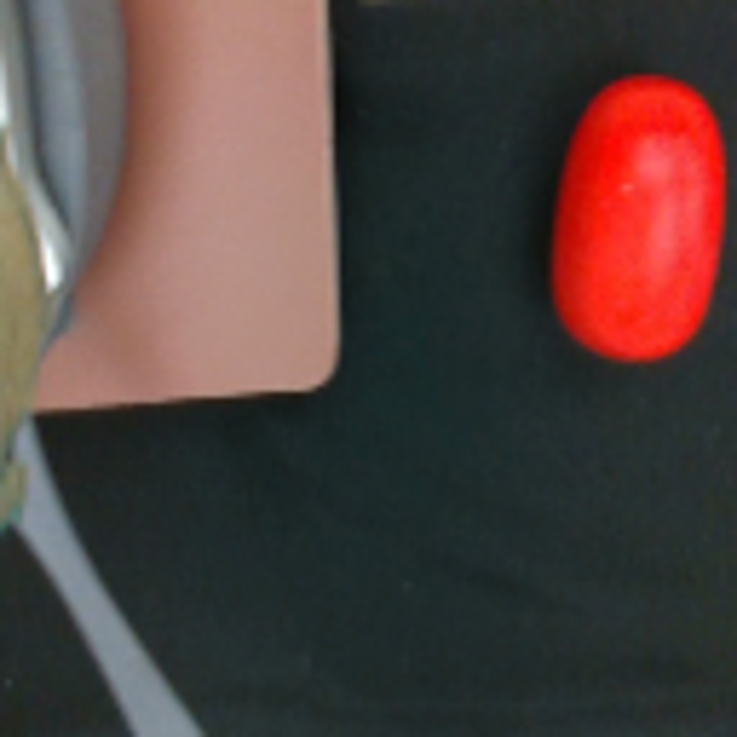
the surface at column 722, row 584 to the tomato near column 641, row 215 dist:
145 millimetres
depth reading for the surface at column 181, row 227:
202 millimetres
viewer distance to the surface at column 578, row 475:
269 millimetres
front-most of the tomato near column 641, row 215, the surface at column 198, row 665:
The tomato near column 641, row 215
more distant of the surface at column 641, row 198 / the surface at column 722, row 584:
The surface at column 722, row 584
